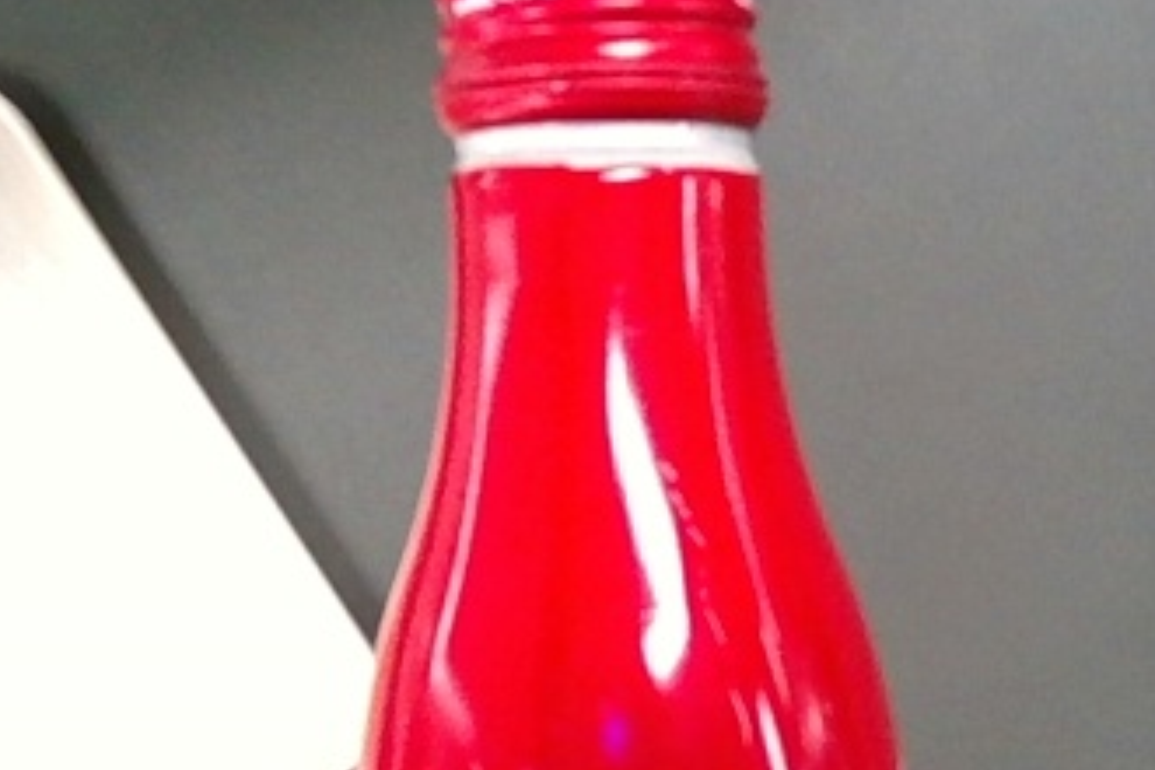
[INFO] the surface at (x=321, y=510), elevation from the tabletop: 0 millimetres
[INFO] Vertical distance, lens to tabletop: 457 millimetres
